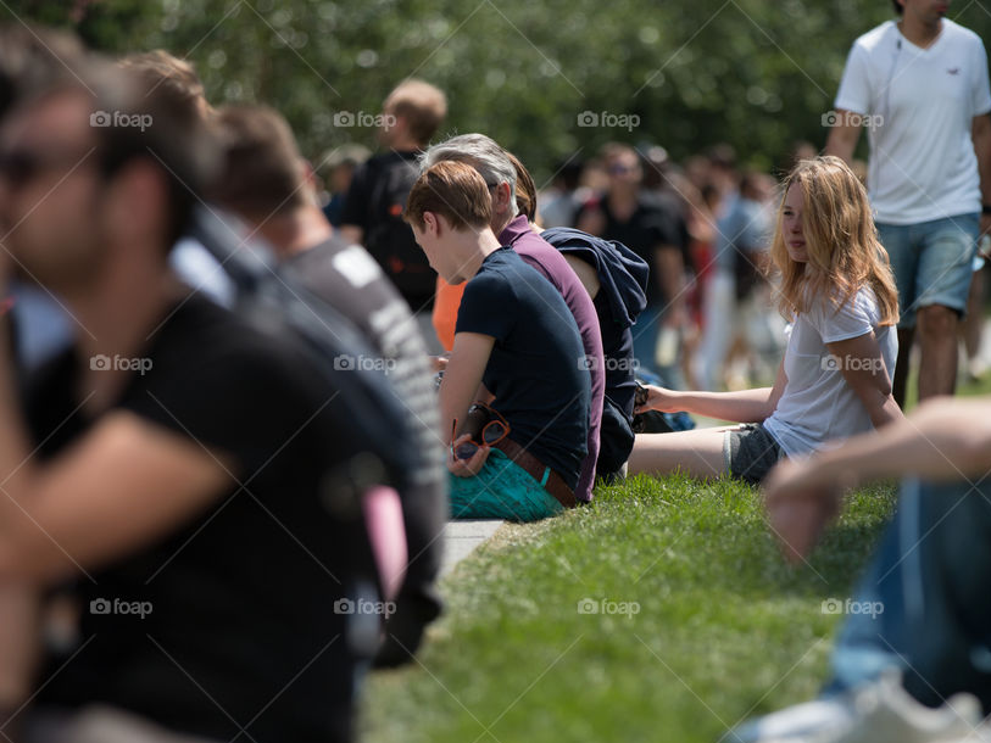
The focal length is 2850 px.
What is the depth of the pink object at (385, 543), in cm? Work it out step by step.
Edges: (376, 486), (393, 599)
Actual span ≈ 24.6 cm
Span in the image = √((393 - 376)² + (599 - 486)²) = 114 px
Depth = focal length · actual span / span in the image = 2850 · 24.6 / 114 = 615.0 cm
